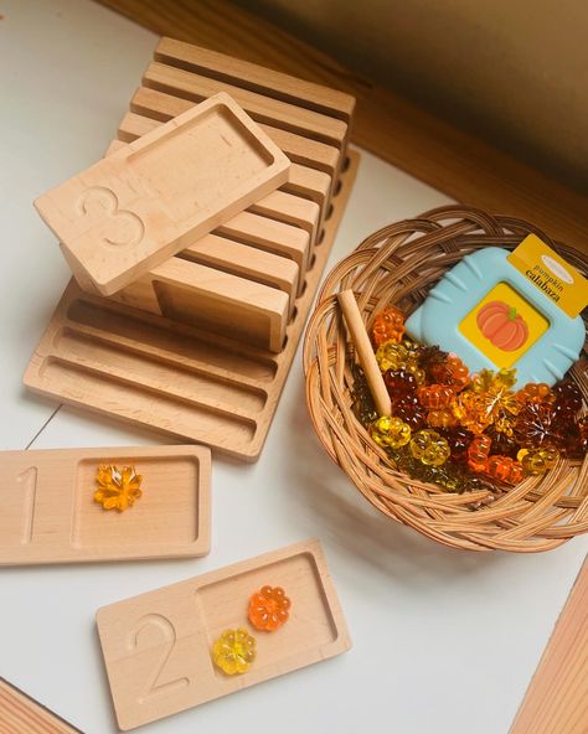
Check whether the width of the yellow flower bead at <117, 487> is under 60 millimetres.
yes
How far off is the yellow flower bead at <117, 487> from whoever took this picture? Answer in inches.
25.2
